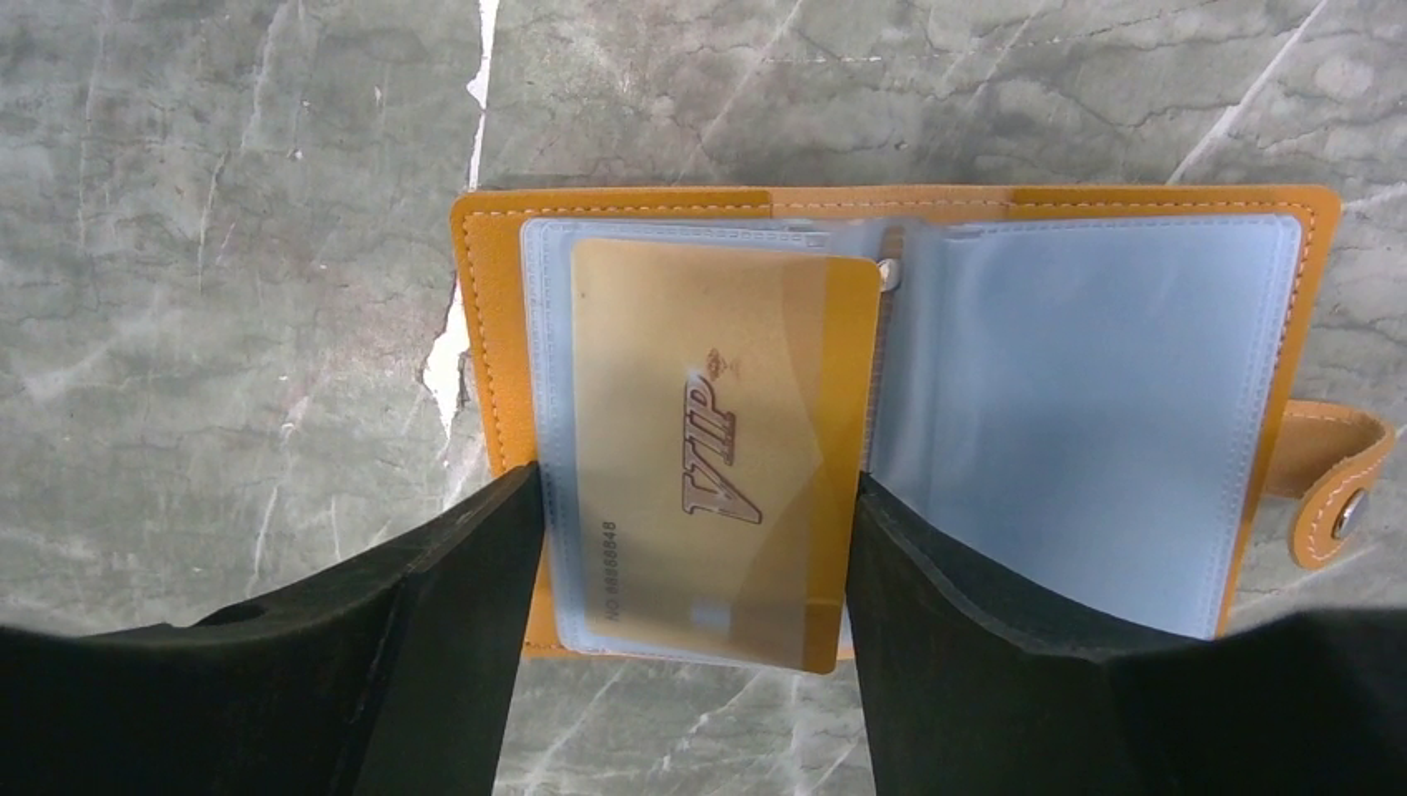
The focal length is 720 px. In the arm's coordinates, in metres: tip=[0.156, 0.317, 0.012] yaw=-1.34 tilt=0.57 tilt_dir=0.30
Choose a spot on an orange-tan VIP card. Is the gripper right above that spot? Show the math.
Orange-tan VIP card: pixel (720, 332)
Going straight down, the gripper lands at: (688, 484)
Gap right in the image ≈ 0.007 m
Gap up in the image ≈ 0.034 m
Image right, in the arm's axes = (cos(yaw), sin(yaw)) = (cos(-1.34), sin(-1.34)) = (0.229, -0.973)
Image up, in the arm's axes = (-sin(yaw), cos(yaw)) = (0.973, 0.229)
Move = gap right * image right + gap up * image up = 0.007 * (0.229, -0.973) + 0.034 * (0.973, 0.229) = (0.035, 0.001) m
Target = tip + move = (0.156, 0.317) + (0.035, 0.001) = (0.191, 0.318) m
Length of the move = sqrt(0.035^2 + 0.001^2) = 0.035 m
Lined up (within 0.02 m)? 0.035 >= 0.02, so no
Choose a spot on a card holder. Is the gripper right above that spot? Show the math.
Card holder: pixel (1228, 244)
Going straight down, the gripper lands at: (688, 484)
Gap right in the image ≈ 0.098 m
Gap up in the image ≈ 0.049 m
Image right, in the arm's axes = (cos(yaw), sin(yaw)) = (cos(-1.34), sin(-1.34)) = (0.229, -0.973)
Image up, in the arm's axes = (-sin(yaw), cos(yaw)) = (0.973, 0.229)
Move = gap right * image right + gap up * image up = 0.098 * (0.229, -0.973) + 0.049 * (0.973, 0.229) = (0.070, -0.084) m
Target = tip + move = (0.156, 0.317) + (0.070, -0.084) = (0.226, 0.233) m
Length of the move = sqrt(0.070^2 + (-0.084)^2) = 0.109 m
Lined up (within 0.02 m)? 0.109 >= 0.02, so no
